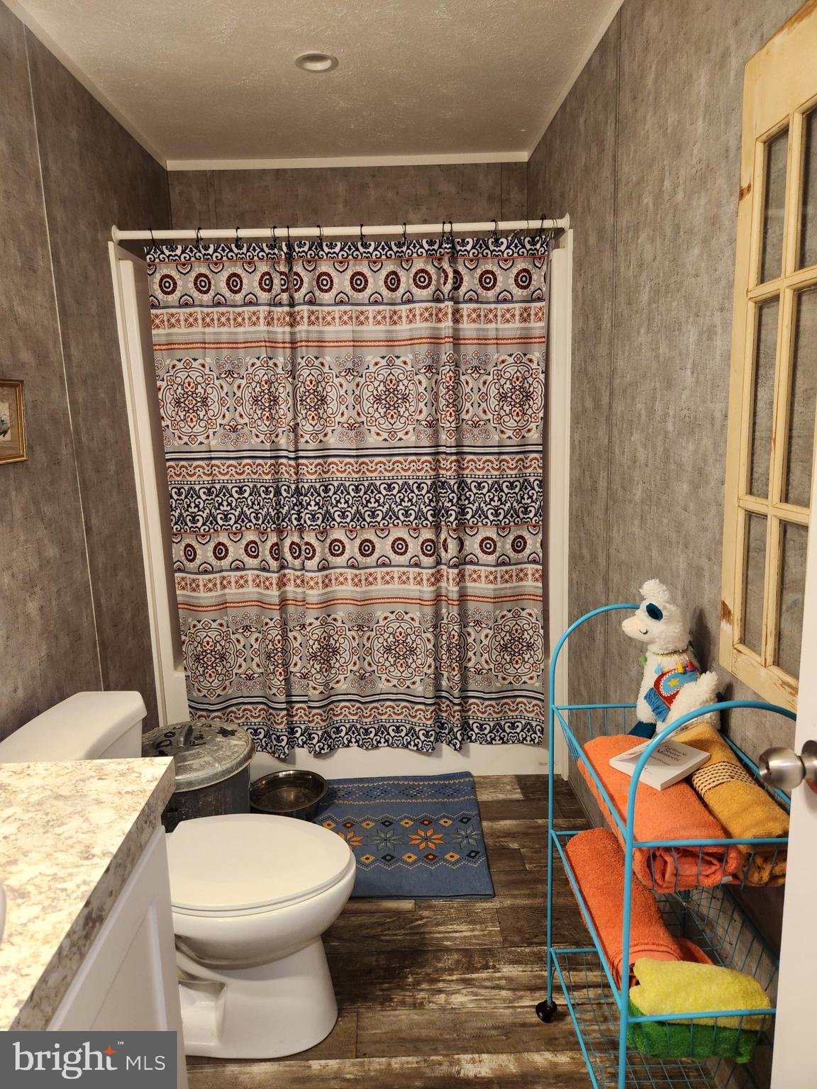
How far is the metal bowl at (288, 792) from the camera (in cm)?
253.8
